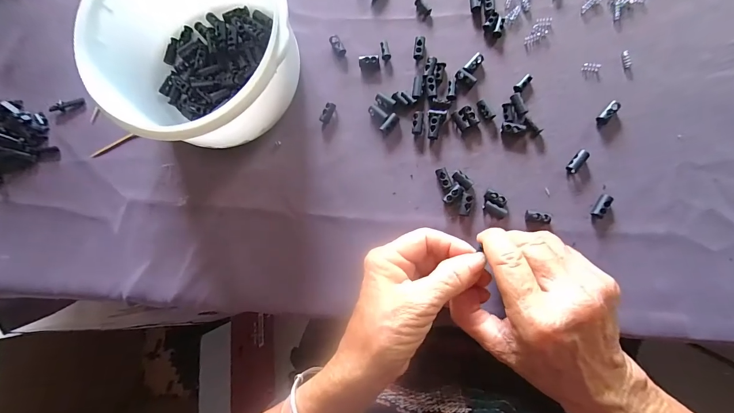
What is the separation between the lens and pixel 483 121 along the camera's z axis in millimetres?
280

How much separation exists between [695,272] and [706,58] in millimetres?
171

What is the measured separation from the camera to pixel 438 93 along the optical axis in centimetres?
28.8

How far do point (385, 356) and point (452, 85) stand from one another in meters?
0.222

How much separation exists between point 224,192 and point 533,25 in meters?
0.309

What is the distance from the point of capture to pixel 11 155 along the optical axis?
1.080ft

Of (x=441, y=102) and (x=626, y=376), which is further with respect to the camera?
(x=441, y=102)

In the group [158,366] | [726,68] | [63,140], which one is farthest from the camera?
[158,366]

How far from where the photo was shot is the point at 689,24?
26.4 cm

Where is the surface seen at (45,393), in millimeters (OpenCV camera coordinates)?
(-605, 352, 623)

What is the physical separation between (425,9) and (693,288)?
0.314 m

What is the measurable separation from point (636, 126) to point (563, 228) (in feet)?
0.330

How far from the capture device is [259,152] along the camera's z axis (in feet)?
0.986

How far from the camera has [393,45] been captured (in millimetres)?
298

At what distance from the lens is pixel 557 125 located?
27.1cm

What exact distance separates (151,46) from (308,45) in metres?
0.144

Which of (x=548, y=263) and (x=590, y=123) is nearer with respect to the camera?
(x=548, y=263)

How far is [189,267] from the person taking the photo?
301 mm

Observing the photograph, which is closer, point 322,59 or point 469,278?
point 469,278

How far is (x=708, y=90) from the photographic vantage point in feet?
0.845

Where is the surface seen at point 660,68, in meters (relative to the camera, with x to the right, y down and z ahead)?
(0.237, -0.111, 0.263)

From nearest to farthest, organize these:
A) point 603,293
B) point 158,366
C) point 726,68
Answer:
point 603,293
point 726,68
point 158,366

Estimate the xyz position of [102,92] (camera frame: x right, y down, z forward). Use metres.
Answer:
(-0.202, -0.087, 0.254)
